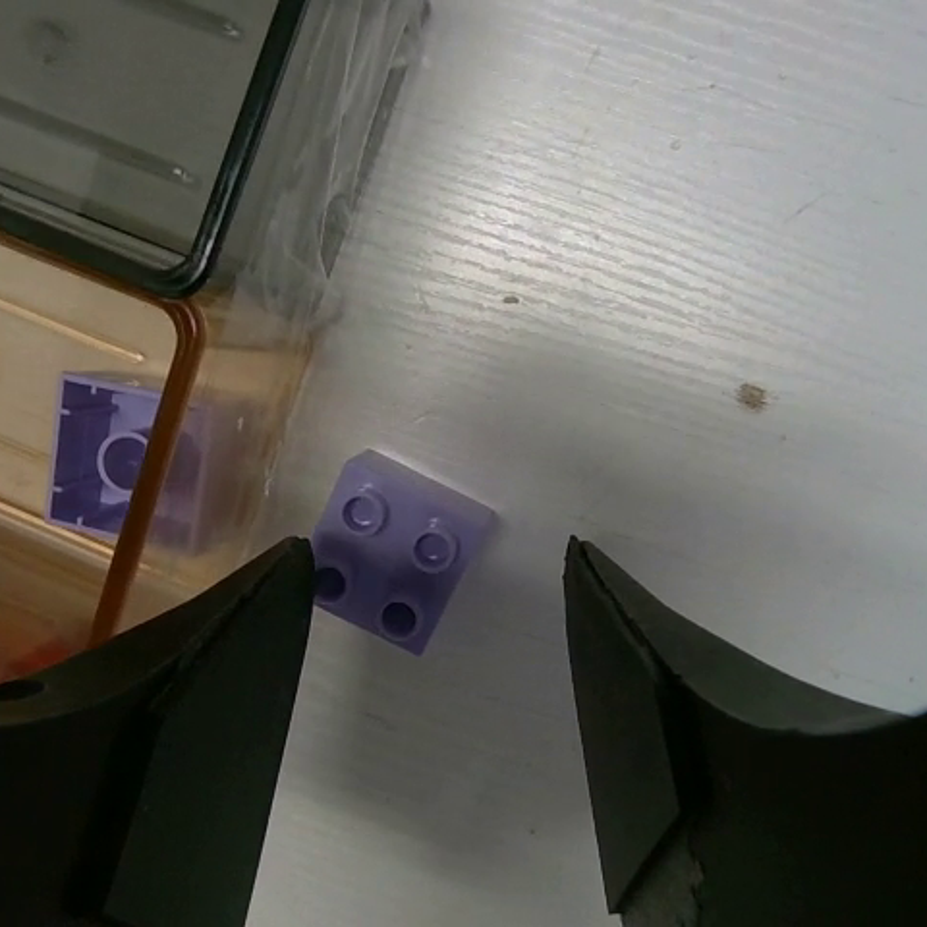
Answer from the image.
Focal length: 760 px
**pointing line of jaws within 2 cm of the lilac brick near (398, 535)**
yes

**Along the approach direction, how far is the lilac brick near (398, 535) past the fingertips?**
~7 mm

